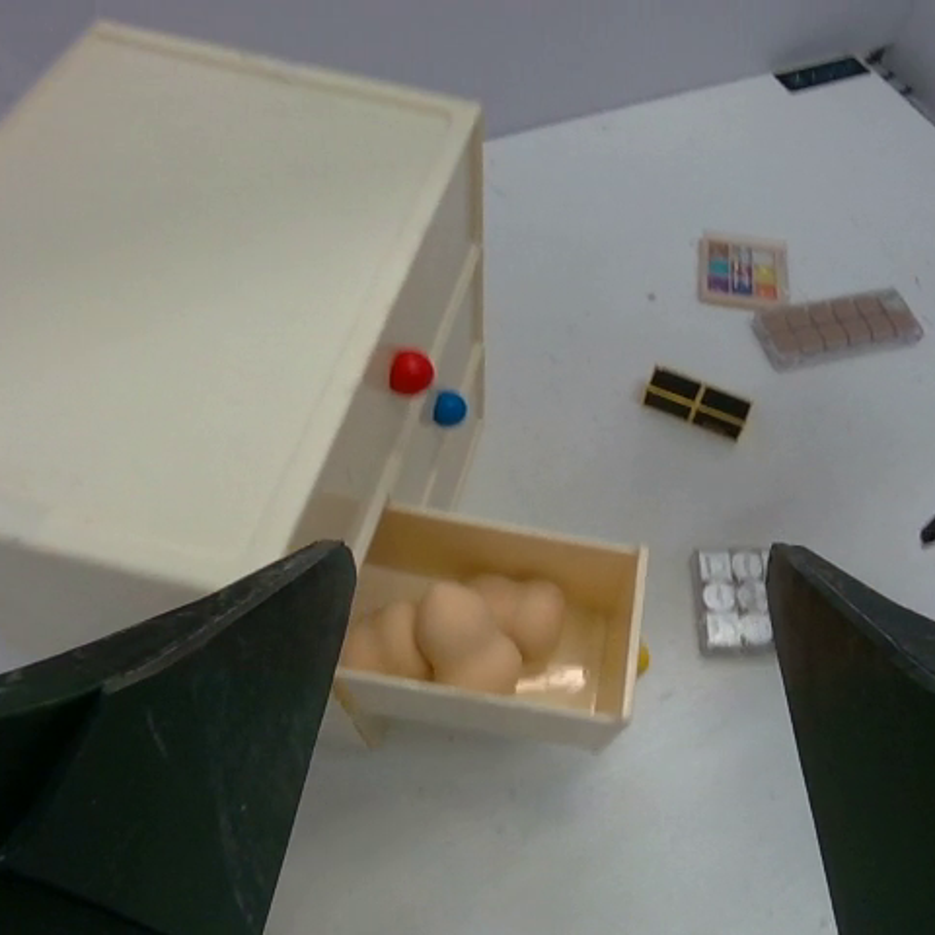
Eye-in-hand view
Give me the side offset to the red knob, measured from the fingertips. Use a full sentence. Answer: With respect to the gripper tips, the lateral displacement of the red knob is 6.2 cm to the left.
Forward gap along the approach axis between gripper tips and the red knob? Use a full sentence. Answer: The gripper's remaining advance to be level with the red knob is 13.5 cm.
